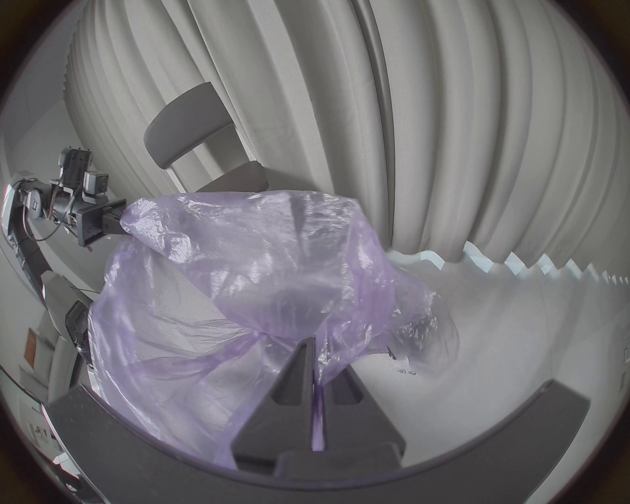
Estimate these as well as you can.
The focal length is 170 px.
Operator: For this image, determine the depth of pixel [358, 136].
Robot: around 40.9 centimeters
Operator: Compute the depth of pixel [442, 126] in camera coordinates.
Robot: around 28.0 centimeters
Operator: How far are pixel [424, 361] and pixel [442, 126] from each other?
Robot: around 62.0 centimeters
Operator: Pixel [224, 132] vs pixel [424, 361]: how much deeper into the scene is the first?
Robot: around 19.0 centimeters
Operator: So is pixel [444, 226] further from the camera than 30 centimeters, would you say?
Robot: yes
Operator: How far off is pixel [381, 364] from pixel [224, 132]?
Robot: around 103.6 centimeters
